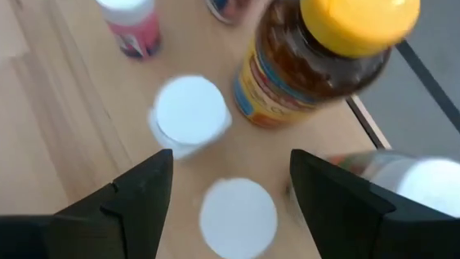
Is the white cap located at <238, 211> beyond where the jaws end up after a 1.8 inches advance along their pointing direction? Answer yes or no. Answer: No
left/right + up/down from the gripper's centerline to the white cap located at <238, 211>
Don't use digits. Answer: Right by zero inches, down by two inches
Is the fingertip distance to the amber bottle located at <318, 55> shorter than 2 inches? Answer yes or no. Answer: No
